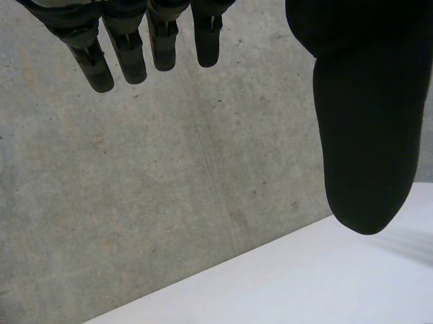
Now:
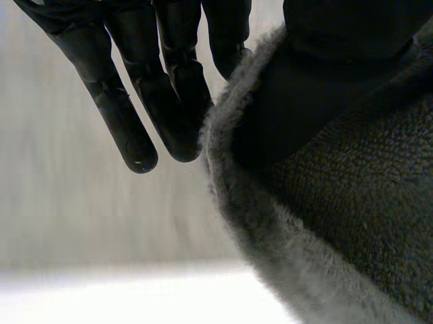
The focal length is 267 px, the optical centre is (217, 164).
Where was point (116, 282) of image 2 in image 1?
[212, 279]
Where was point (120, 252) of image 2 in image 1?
[205, 256]
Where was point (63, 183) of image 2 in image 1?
[146, 222]
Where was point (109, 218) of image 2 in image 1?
[188, 235]
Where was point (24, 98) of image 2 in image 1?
[96, 174]
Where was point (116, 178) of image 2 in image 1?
[181, 204]
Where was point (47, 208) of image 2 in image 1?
[143, 245]
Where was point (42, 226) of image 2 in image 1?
[145, 258]
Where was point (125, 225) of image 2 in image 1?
[201, 236]
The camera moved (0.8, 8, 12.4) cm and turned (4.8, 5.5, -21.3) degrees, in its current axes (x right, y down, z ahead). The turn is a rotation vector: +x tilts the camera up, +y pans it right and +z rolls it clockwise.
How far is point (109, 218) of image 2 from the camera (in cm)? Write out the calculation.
In image 1: (188, 235)
Lens distortion: small
Corrected for the turn = (188, 235) rotated by (-4.8, -5.5, 21.3) degrees = (132, 240)
Shift in x = 132 - 109 = 23 px
Pixels from centre = 132 - 217 = -85 px
Depth = (focal length · move right - pixels from centre · move ahead) / shift = (267 · 0.8 - (-85) · 12.4) / 23 = (213.6 - (-1054)) / 23 = 1267.6 / 23 = 55.1 cm
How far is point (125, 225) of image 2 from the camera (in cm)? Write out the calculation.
In image 1: (201, 236)
Lens distortion: small
Corrected for the turn = (201, 236) rotated by (-4.8, -5.5, 21.3) degrees = (144, 245)
Shift in y = 245 - 225 = 20 px
Pixels from centre = 245 - 164 = 81 px
Depth = (focal length · move down - pixels from centre · move ahead) / shift = (267 · 8 - 81 · 12.4) / 20 = (2136 - 1004.4) / 20 = 1131.6 / 20 = 56.6 cm
